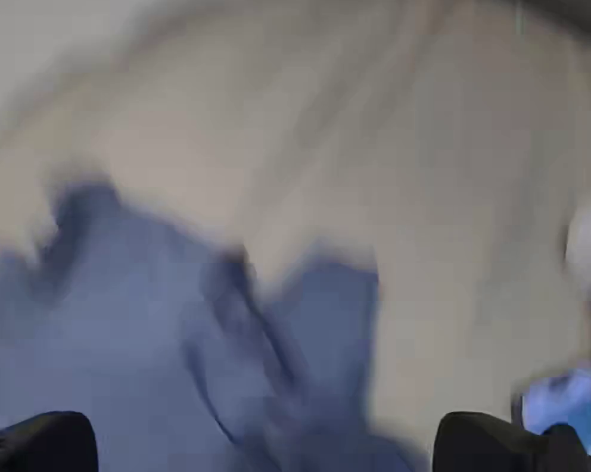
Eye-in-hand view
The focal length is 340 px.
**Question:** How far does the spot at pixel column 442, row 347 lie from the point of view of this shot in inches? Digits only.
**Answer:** 9

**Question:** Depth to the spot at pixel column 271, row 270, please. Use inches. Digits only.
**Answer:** 12

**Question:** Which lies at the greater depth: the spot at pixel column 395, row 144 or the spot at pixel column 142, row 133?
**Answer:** spot at pixel column 142, row 133

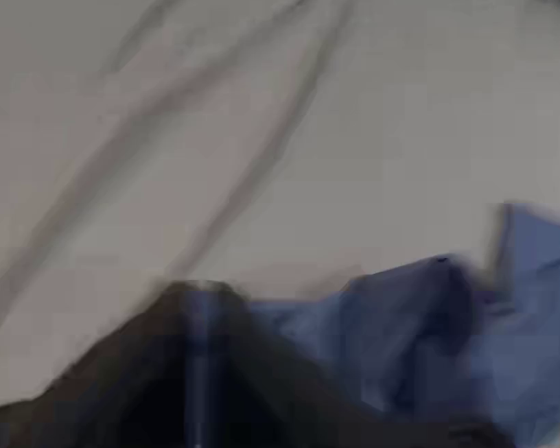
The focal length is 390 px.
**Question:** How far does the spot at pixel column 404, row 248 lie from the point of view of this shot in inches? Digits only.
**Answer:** 11

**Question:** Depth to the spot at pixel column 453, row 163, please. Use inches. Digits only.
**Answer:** 13

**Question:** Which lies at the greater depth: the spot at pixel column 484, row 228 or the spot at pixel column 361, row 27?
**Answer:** spot at pixel column 361, row 27

